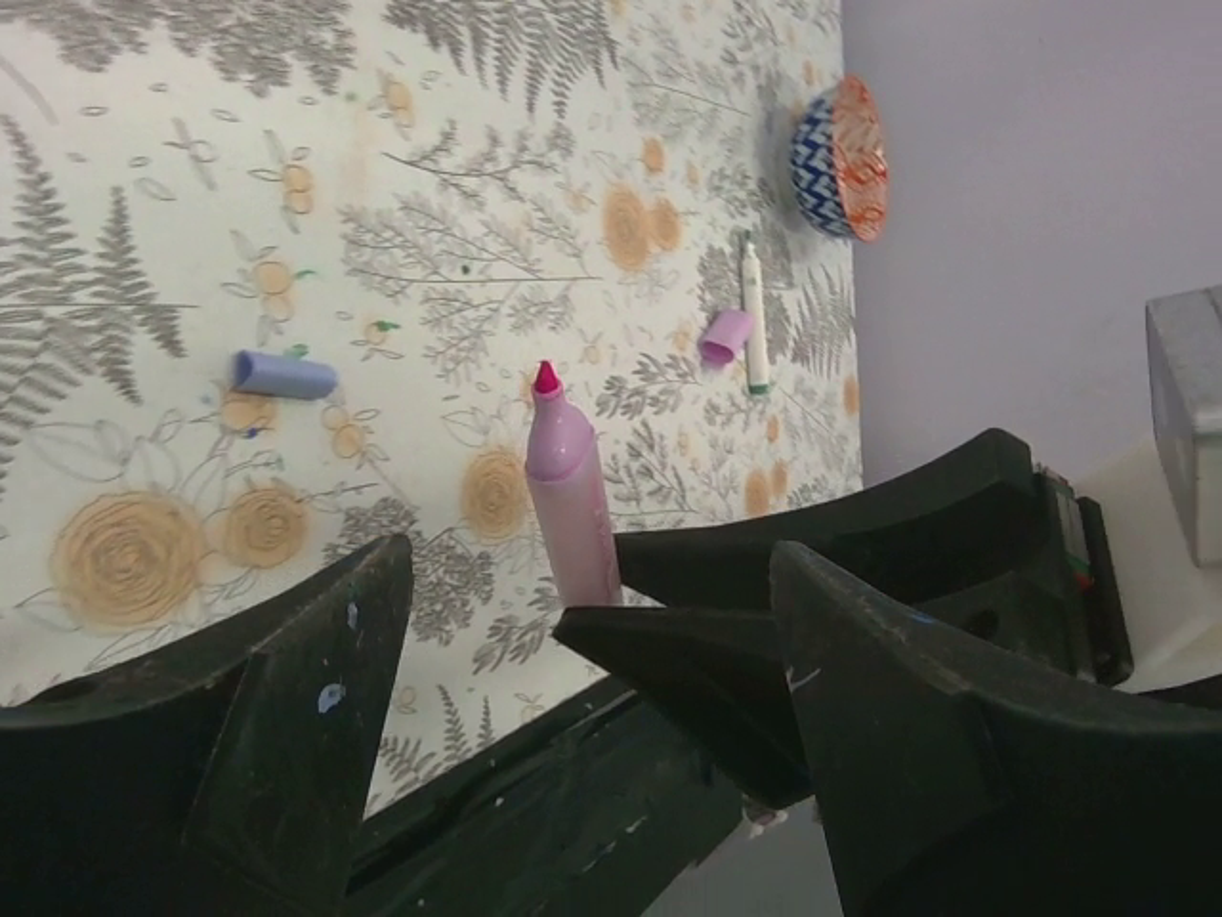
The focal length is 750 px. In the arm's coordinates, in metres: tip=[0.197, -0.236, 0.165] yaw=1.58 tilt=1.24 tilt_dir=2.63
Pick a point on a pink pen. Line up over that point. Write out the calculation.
Pink pen: pixel (569, 507)
Where the gripper would land: (212, 543)
Gap right in the picture ~ 0.023 m
Gap up in the picture ~ 0.011 m
Picture right, in the arm's axes = (cos(yaw), sin(yaw)) = (cos(1.58), sin(1.58)) = (-0.009, 1.000)
Picture up, in the arm's axes = (-sin(yaw), cos(yaw)) = (-1.000, -0.009)
Move = gap right * picture right + gap up * picture up = 0.023 * (-0.009, 1.000) + 0.011 * (-1.000, -0.009) = (-0.011, 0.023) m
Target = tip + move = (0.197, -0.236) + (-0.011, 0.023) = (0.186, -0.213) m
Distance to move = sqrt((-0.011)**2 + 0.023**2) = 0.025 m
Lined up to begin with (within 0.02 m)? 0.025 >= 0.02, so no
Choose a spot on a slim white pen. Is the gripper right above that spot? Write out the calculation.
Slim white pen: pixel (755, 316)
Where the gripper would land: (212, 543)
Gap right in the picture ~ 0.349 m
Gap up in the picture ~ 0.152 m
Picture right, in the arm's axes = (cos(yaw), sin(yaw)) = (cos(1.58), sin(1.58)) = (-0.009, 1.000)
Picture up, in the arm's axes = (-sin(yaw), cos(yaw)) = (-1.000, -0.009)
Move = gap right * picture right + gap up * picture up = 0.349 * (-0.009, 1.000) + 0.152 * (-1.000, -0.009) = (-0.155, 0.348) m
Target = tip + move = (0.197, -0.236) + (-0.155, 0.348) = (0.042, 0.112) m
Distance to move = sqrt((-0.155)**2 + 0.348**2) = 0.381 m
Lined up (within 0.02 m)? 0.381 >= 0.02, so no
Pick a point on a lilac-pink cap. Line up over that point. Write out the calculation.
Lilac-pink cap: pixel (724, 339)
Where the gripper would land: (212, 543)
Gap right in the picture ~ 0.302 m
Gap up in the picture ~ 0.126 m
Picture right, in the arm's axes = (cos(yaw), sin(yaw)) = (cos(1.58), sin(1.58)) = (-0.009, 1.000)
Picture up, in the arm's axes = (-sin(yaw), cos(yaw)) = (-1.000, -0.009)
Move = gap right * picture right + gap up * picture up = 0.302 * (-0.009, 1.000) + 0.126 * (-1.000, -0.009) = (-0.129, 0.301) m
Target = tip + move = (0.197, -0.236) + (-0.129, 0.301) = (0.068, 0.065) m
Distance to move = sqrt((-0.129)**2 + 0.301**2) = 0.327 m
Lined up to begin with (within 0.02 m)? 0.327 >= 0.02, so no
